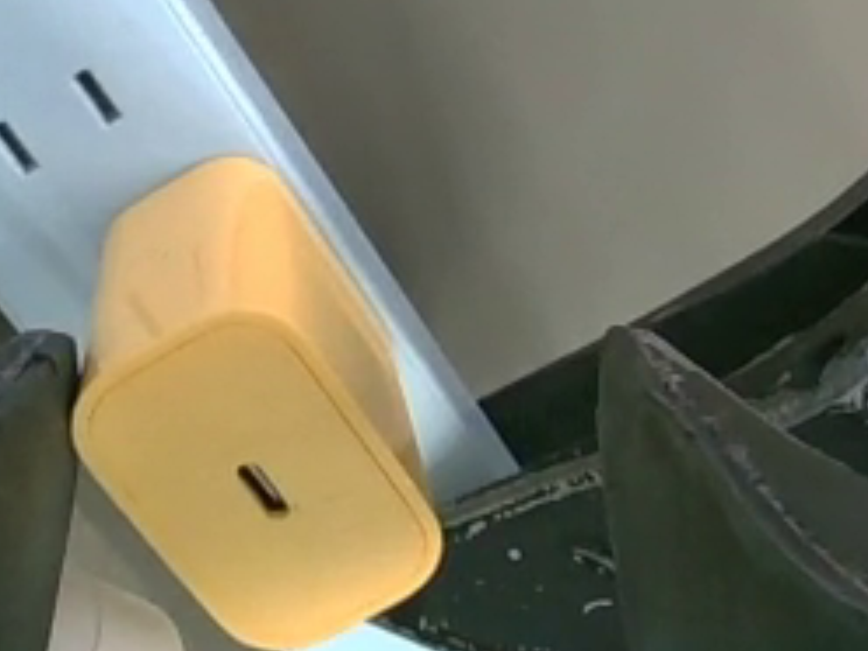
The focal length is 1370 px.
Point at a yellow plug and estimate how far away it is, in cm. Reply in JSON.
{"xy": [243, 414], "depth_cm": 14.4}
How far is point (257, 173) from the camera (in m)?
0.17
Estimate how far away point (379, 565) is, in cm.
15.3
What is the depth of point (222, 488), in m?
0.15
